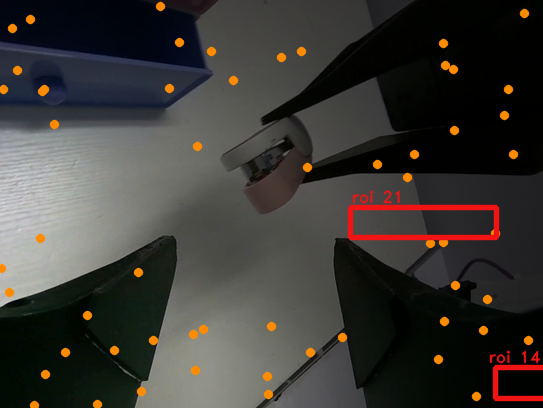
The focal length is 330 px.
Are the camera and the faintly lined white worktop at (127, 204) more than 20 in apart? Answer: no
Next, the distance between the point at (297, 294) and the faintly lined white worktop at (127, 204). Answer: 9.3 in
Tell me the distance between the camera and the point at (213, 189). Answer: 13.9 in
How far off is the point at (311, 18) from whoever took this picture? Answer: 22.2 in
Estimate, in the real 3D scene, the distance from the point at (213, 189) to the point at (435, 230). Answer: 25.6 in
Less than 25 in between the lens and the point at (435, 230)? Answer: no
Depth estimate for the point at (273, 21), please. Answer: 19.1 in
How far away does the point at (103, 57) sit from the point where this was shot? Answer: 8.4 in
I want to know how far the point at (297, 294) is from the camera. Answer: 16.5 in
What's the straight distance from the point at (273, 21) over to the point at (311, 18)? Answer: 4.6 in
